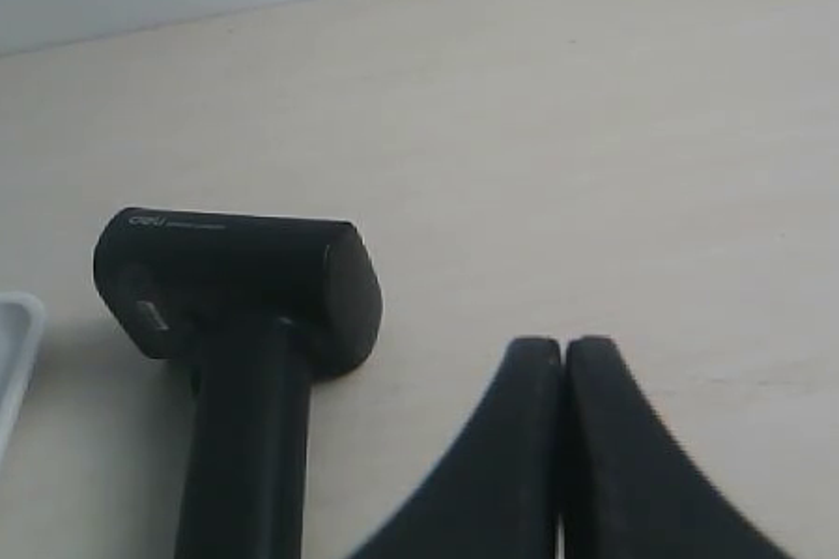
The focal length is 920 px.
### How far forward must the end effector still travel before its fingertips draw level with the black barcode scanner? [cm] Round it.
20

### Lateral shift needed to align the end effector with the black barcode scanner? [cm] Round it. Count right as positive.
-10

